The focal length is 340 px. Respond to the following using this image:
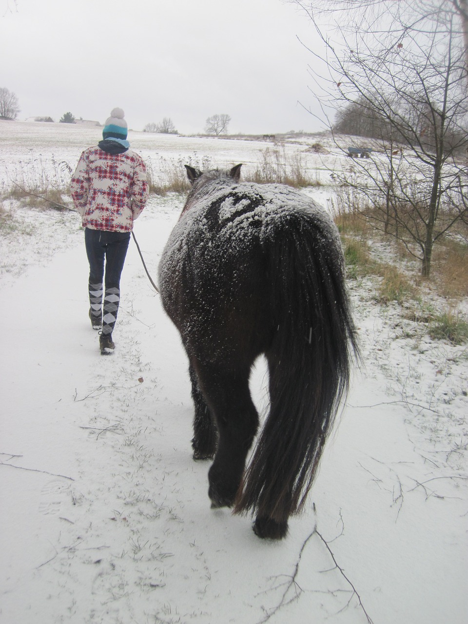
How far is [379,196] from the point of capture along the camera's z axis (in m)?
5.11

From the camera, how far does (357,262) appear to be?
18.6 ft

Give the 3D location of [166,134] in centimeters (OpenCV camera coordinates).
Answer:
(-783, -2055, 3997)

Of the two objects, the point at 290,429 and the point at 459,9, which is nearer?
the point at 290,429

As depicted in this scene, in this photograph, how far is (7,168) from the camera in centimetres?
1180

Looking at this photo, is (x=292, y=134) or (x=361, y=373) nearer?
(x=361, y=373)

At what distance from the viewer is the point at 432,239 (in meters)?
4.97

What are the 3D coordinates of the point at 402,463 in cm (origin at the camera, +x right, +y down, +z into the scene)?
(105, 95, 215)

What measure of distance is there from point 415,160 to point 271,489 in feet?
20.3

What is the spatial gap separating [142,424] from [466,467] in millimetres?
2095

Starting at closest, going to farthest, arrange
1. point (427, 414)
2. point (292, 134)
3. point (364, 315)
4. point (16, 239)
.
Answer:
point (427, 414) → point (364, 315) → point (16, 239) → point (292, 134)

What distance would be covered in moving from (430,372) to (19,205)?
368 inches

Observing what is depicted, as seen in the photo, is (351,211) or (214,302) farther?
(351,211)

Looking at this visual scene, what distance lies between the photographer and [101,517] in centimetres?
165

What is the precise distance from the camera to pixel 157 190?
1102cm

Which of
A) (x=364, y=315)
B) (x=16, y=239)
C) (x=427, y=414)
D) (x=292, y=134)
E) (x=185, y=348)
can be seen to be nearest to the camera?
(x=185, y=348)

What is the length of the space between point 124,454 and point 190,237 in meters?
1.40

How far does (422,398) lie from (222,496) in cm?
193

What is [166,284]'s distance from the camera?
1871mm

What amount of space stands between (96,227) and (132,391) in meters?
1.44

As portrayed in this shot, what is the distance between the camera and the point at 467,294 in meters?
4.29

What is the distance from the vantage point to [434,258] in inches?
214

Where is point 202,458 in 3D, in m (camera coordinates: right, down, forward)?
(-0.20, 0.91, 2.15)
